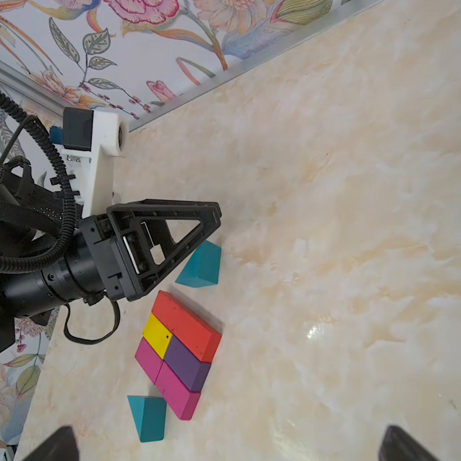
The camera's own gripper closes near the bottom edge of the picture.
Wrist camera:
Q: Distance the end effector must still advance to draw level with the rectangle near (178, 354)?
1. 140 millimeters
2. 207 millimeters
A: 2.
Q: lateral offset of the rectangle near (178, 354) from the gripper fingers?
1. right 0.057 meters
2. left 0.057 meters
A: 2.
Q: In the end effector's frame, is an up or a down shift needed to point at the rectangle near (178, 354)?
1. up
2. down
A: 2.
